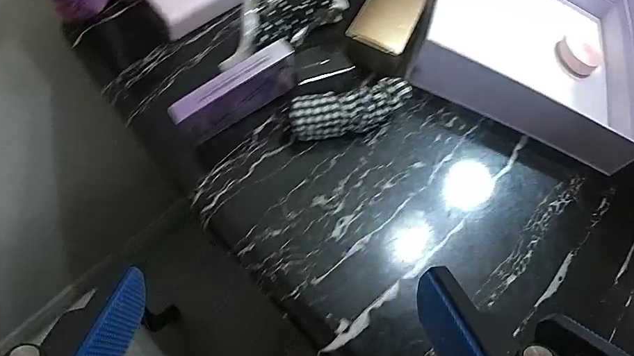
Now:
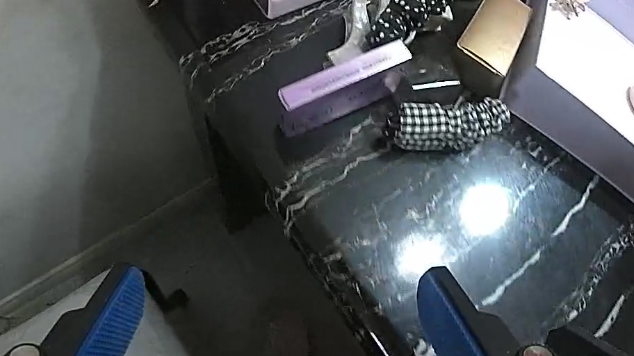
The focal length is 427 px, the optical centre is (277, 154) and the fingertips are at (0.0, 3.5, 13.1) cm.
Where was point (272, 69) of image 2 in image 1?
[179, 86]
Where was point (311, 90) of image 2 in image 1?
[199, 100]
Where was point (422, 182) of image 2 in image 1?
[328, 169]
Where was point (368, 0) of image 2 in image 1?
[258, 7]
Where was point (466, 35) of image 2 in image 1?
[357, 21]
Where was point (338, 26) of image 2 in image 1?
[239, 35]
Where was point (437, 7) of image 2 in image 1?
[323, 1]
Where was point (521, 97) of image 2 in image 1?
[423, 71]
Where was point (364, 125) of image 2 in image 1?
[267, 123]
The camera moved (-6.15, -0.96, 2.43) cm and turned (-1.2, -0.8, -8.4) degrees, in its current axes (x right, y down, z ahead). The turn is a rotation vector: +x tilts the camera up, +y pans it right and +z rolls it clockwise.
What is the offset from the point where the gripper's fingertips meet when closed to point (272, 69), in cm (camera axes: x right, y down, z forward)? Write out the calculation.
Same point in image 1: (179, 86)
Lens distortion: small
Corrected for the turn = (179, 86) rotated by (1.2, 0.8, 8.4) degrees = (197, 64)
Parallax in x = 197 − 272 = -75 px
Pixels from centre = 197 − 277 = -80 px
Depth = (focal length × move right − pixels from centre × move ahead) / parallax = (427 × (-6.15) − (-80) × 2.43) / (-75) = (-2626.05 − (-194.4)) / (-75) = -2431.65 / (-75) = 32.4 cm
Right of the camera = (x − centre x) × depth / focal length = (272 − 277) × 32.4 / 427 = -0.4 cm
Down from the camera = (y − centre y) × depth / focal length = (69 − 154) × 32.4 / 427 = -6.4 cm
From the fingertips = (right, down, depth) − fingertips = (-0.4, -6.4, 32.4) − (0.0, 3.5, 13.1) = (-0.4, -9.9, 19.3) cm
Between the fingers? no
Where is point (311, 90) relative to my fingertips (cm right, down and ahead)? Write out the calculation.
Same point in image 1: (199, 100)
Lens distortion: small
Corrected for the turn = (199, 100) rotated by (1.2, 0.8, 8.4) degrees = (214, 81)
Parallax in x = 214 − 311 = -97 px
Pixels from centre = 214 − 277 = -63 px
Depth = (focal length × move right − pixels from centre × move ahead) / parallax = (427 × (-6.15) − (-63) × 2.43) / (-97) = (-2626.05 − (-153.09)) / (-97) = -2472.96 / (-97) = 25.5 cm
Right of the camera = (x − centre x) × depth / focal length = (311 − 277) × 25.5 / 427 = 2.0 cm
Down from the camera = (y − centre y) × depth / focal length = (90 − 154) × 25.5 / 427 = -3.8 cm
From the fingertips = (right, down, depth) − fingertips = (2.0, -3.8, 25.5) − (0.0, 3.5, 13.1) = (2.0, -7.3, 12.4) cm
Between the fingers? no
